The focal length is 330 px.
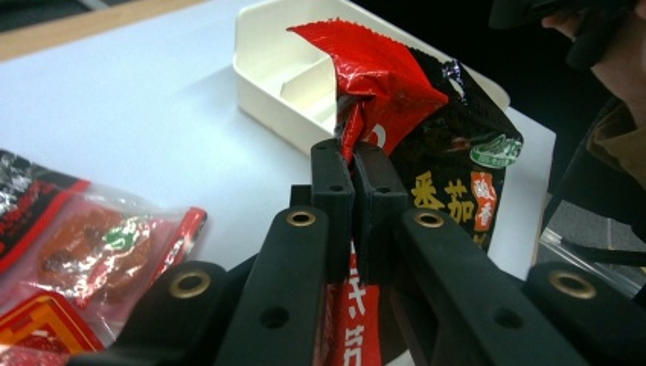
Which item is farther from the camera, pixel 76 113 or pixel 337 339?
pixel 76 113

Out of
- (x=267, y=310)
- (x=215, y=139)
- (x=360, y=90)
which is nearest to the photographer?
(x=267, y=310)

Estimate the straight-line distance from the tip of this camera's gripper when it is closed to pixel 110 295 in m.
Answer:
0.169

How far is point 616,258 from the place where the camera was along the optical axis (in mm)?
1219

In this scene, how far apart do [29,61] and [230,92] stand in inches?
7.39

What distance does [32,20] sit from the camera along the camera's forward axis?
1.360 m

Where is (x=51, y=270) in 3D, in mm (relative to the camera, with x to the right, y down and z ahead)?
(-158, 51, 191)

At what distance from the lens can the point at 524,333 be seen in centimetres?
4.5

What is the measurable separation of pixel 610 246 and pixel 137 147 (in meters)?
1.739

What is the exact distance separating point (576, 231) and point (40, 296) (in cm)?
170.0

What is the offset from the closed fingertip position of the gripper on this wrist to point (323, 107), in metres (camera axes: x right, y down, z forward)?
(-0.004, -0.081, 0.266)

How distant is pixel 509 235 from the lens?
12.64 inches

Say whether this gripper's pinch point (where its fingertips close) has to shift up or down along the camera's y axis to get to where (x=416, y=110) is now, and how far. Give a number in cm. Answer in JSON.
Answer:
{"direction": "up", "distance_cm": 2.0}

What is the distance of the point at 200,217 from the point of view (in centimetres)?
24.7

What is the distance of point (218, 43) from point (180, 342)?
0.429 metres

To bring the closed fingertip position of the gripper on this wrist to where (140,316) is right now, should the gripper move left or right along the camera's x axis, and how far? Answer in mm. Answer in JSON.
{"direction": "left", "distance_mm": 33}

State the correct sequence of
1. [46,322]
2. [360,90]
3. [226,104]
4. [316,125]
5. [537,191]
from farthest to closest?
[537,191] > [226,104] > [316,125] > [46,322] > [360,90]

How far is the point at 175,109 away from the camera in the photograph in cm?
32.3

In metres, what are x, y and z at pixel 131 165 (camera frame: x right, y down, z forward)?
(-0.158, -0.015, 0.271)

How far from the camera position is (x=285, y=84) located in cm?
29.3

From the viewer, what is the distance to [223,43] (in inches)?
16.30

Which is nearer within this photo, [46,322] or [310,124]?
[46,322]

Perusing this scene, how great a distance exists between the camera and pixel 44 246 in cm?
20.2

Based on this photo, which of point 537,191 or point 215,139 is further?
point 537,191

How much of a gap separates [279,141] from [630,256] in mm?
1494

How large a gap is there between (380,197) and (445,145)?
6.3 centimetres

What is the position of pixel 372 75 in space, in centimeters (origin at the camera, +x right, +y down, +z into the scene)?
(1.5, -3.2, 9.7)
